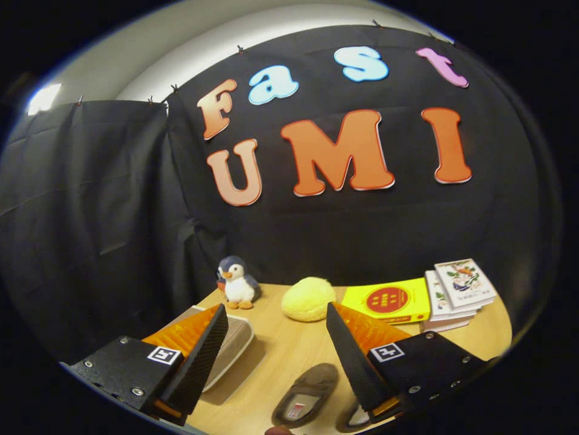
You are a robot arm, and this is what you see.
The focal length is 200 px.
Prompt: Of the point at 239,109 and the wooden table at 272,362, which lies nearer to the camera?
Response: wooden table at 272,362

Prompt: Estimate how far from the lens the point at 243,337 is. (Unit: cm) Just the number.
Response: 32.9

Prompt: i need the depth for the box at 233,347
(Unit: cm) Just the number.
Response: 29.1

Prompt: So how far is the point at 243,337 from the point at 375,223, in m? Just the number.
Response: 0.576

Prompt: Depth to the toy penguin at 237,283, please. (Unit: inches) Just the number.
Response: 25.2

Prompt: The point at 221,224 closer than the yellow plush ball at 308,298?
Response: no

